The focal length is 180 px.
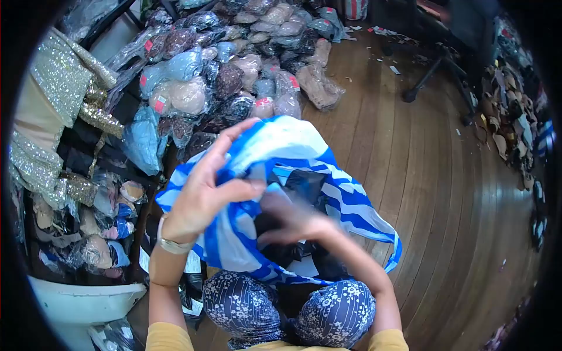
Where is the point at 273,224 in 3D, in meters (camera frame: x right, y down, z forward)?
(-0.020, 0.090, 0.324)

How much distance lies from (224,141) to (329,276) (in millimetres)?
520

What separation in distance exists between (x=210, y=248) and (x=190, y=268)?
57.6 cm

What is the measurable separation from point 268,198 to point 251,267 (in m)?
0.131

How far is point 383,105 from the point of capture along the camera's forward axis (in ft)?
2.281

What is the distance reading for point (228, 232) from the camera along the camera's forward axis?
17.3 cm

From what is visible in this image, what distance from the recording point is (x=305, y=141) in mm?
169

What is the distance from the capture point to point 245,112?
62.3cm

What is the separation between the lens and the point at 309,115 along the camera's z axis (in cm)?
74.7

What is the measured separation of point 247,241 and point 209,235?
0.047 meters

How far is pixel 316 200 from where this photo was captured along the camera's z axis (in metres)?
0.501

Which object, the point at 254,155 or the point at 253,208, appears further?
the point at 253,208

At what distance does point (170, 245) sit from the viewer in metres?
0.169

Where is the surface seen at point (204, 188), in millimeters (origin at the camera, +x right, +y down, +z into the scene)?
(-73, 12, 154)

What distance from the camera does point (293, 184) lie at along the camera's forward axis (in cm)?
49.3

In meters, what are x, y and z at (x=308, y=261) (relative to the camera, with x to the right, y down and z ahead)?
(0.075, 0.265, 0.510)

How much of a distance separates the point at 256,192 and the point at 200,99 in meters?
0.462

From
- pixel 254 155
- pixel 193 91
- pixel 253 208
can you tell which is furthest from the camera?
pixel 193 91

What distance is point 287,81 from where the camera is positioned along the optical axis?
0.696m

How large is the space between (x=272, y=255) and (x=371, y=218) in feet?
0.923

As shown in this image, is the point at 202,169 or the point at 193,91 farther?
the point at 193,91

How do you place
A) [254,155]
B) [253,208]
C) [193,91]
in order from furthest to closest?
[193,91] > [253,208] > [254,155]
